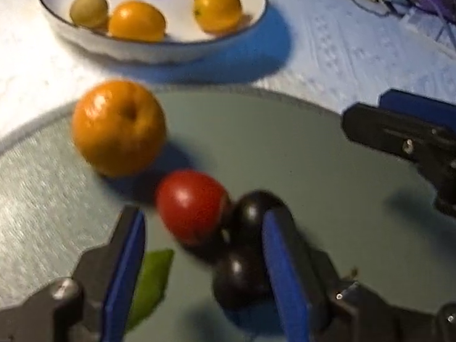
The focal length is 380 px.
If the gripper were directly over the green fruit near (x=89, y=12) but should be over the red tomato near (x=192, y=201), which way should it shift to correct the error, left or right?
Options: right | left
right
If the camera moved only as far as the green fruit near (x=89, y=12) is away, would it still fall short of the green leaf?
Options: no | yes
no
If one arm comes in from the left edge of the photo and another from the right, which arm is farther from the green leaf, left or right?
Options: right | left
right
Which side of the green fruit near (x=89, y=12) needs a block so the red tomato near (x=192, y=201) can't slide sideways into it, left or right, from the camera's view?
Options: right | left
right
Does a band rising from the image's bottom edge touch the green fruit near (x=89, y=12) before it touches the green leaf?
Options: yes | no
no
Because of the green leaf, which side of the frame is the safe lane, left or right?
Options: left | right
right
